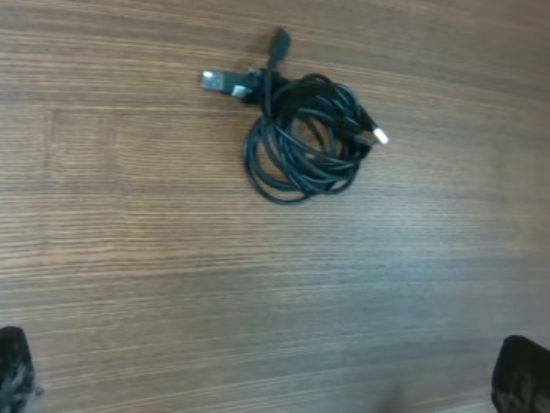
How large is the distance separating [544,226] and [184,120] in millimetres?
360

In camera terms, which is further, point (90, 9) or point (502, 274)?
point (502, 274)

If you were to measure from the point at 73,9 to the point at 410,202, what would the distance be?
0.936 feet

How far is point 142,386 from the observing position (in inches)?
12.37

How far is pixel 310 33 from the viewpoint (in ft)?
1.179

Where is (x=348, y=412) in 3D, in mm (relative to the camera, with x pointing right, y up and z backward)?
(57, -158, -379)

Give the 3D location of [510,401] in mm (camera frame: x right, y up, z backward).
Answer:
(44, -36, -92)

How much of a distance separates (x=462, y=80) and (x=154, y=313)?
32.0 centimetres

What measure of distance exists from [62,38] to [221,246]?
0.166 m

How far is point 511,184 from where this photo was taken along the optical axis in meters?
0.449

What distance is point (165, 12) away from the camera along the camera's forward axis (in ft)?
1.032

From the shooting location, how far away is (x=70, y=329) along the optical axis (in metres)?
0.296

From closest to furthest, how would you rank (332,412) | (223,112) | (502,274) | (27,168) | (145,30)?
(27,168)
(145,30)
(223,112)
(332,412)
(502,274)

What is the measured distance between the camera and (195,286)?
32.7 centimetres

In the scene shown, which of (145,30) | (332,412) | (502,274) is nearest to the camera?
(145,30)

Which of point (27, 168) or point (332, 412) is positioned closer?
point (27, 168)

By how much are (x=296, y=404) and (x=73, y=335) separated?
0.545ft

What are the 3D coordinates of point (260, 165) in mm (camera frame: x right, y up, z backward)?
(-10, 29, -344)

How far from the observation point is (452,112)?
0.418m

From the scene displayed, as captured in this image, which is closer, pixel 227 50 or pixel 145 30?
pixel 145 30

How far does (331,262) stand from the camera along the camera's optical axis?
0.370 m

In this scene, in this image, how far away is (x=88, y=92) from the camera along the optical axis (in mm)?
296

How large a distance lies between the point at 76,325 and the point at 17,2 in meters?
0.197
